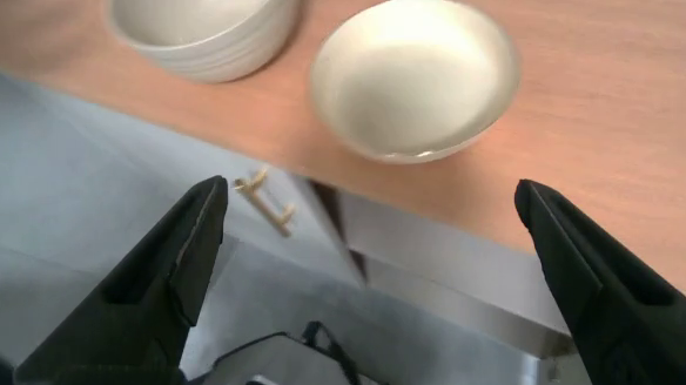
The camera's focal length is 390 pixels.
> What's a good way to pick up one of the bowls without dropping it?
Grip it firmly by the rim and keep it level as you lift it.
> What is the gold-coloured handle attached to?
A pale cabinet front below the counter
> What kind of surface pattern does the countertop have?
It has a light brown, wood-like look with a faint grain.
> Camera-to-bowl located at [201, 24] range (cm)?
34.4 cm.
> Depth of the dish located at [416, 76] from the viewer (cm)?
29.2 cm.
